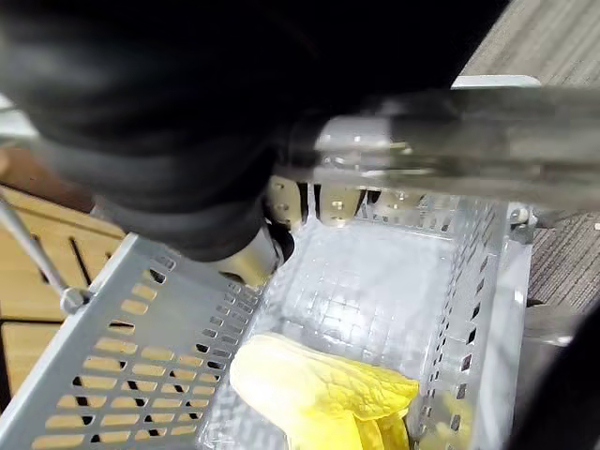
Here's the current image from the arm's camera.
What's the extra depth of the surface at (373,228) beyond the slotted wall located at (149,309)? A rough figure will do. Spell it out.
thirteen centimetres
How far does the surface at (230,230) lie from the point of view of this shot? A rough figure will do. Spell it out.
seven centimetres
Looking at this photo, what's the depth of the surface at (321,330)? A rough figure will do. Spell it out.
thirty-two centimetres
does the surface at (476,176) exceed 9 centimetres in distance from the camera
no
